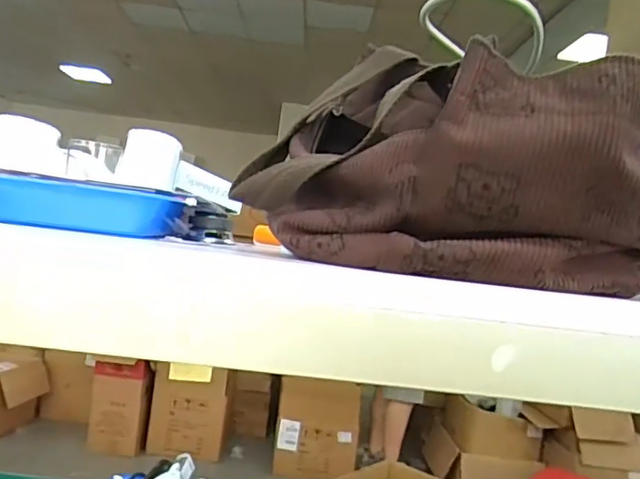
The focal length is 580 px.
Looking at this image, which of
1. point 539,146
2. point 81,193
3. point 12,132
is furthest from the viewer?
point 12,132

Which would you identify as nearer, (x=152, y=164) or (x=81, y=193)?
(x=81, y=193)

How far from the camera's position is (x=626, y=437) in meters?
2.510

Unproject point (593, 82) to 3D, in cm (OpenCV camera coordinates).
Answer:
(14.4, -8.2, 30.4)

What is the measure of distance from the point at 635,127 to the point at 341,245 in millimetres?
167

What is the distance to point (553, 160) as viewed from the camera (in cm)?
29.4

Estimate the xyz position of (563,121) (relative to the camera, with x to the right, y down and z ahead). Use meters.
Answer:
(0.123, -0.060, 0.293)

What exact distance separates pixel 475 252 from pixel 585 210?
0.062 metres

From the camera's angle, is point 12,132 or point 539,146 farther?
point 12,132

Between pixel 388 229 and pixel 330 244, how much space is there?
0.121 feet

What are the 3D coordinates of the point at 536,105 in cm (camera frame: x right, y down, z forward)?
(11.4, -7.0, 30.3)

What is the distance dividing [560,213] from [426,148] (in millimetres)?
79

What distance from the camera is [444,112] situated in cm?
30.9

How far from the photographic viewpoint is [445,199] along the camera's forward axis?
1.006 ft

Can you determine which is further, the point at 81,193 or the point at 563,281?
the point at 81,193

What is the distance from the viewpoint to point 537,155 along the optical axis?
293mm

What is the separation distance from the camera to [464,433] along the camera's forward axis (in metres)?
2.763

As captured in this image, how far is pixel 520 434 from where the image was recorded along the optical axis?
8.585ft

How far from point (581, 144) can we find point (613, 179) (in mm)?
27

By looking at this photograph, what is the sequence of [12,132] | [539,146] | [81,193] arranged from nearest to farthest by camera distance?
[539,146] < [81,193] < [12,132]

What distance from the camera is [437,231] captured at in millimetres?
318

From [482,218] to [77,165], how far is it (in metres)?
0.467

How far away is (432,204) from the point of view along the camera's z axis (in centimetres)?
30.9
